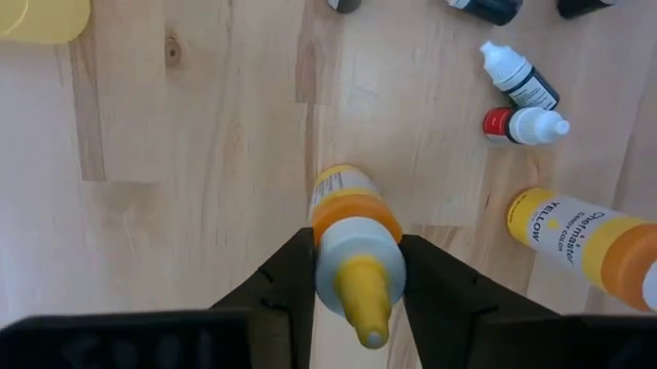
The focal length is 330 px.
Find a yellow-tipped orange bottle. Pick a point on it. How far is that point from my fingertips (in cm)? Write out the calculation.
Where the fingertips would meet: pixel (362, 245), depth ≈ 11.0 cm
Yellow-tipped orange bottle: pixel (601, 241), depth ≈ 13.7 cm
Forward = object depth − fingertip depth = 13.7 − 11.0 = 2.7 cm
Right of the fingertips ≈ 10.3 cm
Down from the fingertips ≈ 0.3 cm
Total distance = √(forward² + right² + down²) = √(2.7² + 10.3² + 0.3²) = 10.7 cm
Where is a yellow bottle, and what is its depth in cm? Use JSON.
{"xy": [37, 21], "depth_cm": 12.6}
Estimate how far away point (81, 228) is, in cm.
17.8
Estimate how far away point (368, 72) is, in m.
0.173
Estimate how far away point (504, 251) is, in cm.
20.5
